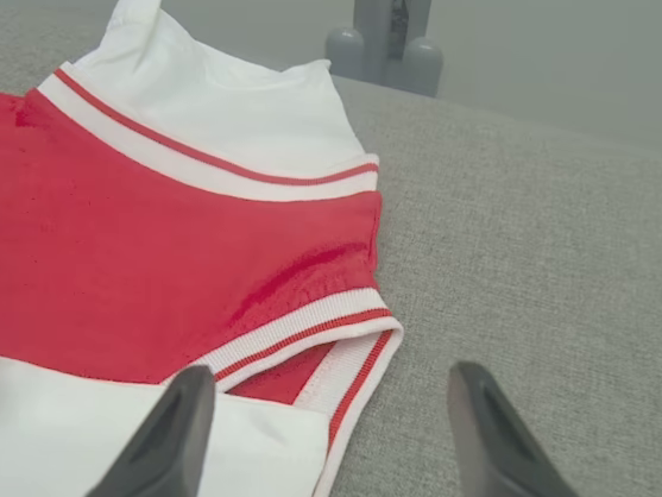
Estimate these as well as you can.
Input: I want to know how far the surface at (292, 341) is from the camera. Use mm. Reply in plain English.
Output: The surface at (292, 341) is at a depth of 178 mm.
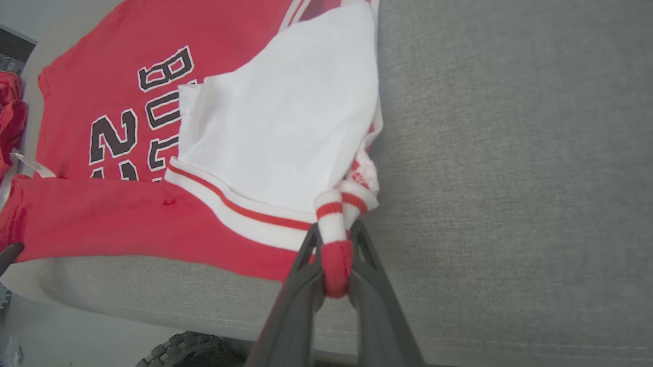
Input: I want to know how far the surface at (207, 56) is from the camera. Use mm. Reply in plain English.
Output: The surface at (207, 56) is at a depth of 199 mm.
